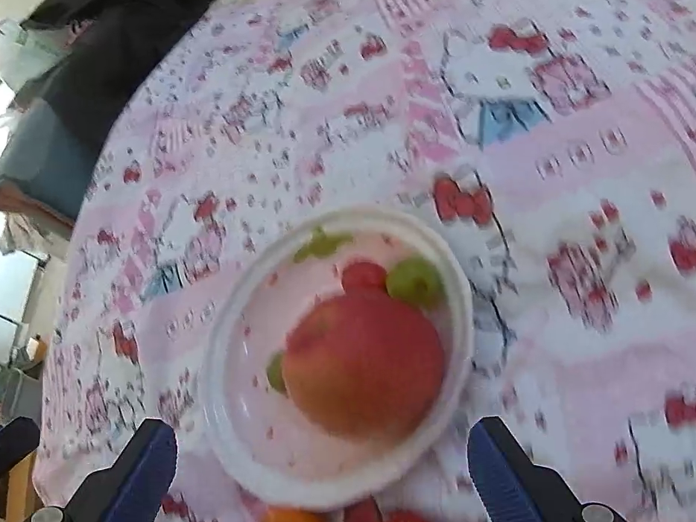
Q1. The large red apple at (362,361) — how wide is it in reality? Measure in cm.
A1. 8.1 cm

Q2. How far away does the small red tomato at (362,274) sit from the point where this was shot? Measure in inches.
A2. 11.4 in

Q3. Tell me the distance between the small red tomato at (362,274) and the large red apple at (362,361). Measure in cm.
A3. 9.1 cm

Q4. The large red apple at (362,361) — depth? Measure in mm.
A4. 212 mm

